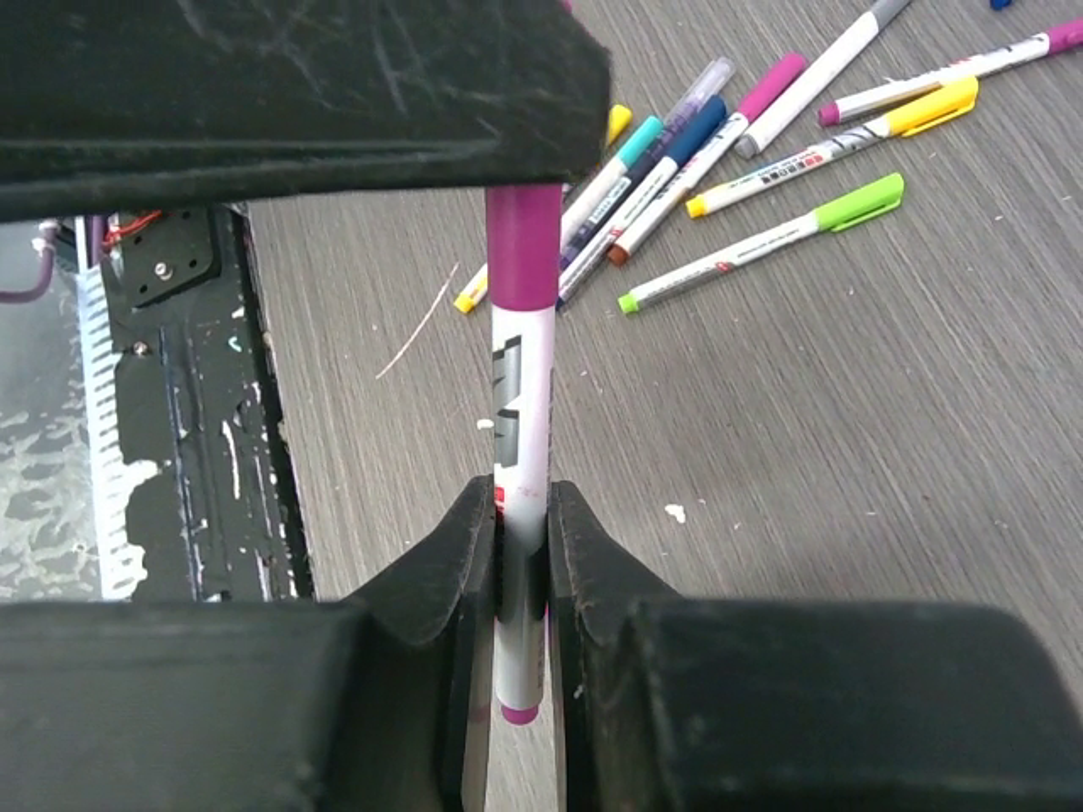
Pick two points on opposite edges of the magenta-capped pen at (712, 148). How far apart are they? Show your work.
Physical span ≈ 14.3 cm
Edge pixels: (609, 259), (800, 55)
Apparent span = √((800 - 609)² + (259 - 55)²) = 279 px
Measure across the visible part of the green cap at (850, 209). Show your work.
Physical span ≈ 4.1 cm
Edge pixels: (818, 224), (904, 186)
Apparent span = √((904 - 818)² + (224 - 186)²) = 94 px
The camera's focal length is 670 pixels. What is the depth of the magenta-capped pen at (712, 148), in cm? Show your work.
Distance from the camera = focal length × physical span / apparent span = 670 × 14.3 / 279 = 34.3 cm
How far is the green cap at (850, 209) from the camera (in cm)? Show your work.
Distance from the camera = focal length × physical span / apparent span = 670 × 4.1 / 94 = 29.2 cm
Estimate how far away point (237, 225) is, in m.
0.438
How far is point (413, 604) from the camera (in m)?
0.078
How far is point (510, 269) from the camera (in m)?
0.097
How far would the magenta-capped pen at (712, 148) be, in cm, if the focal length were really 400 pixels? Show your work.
Distance from the camera = focal length × physical span / apparent span = 400 × 14.3 / 279 = 20.5 cm
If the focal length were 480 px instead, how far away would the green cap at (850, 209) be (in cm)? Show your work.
Distance from the camera = focal length × physical span / apparent span = 480 × 4.1 / 94 = 20.9 cm
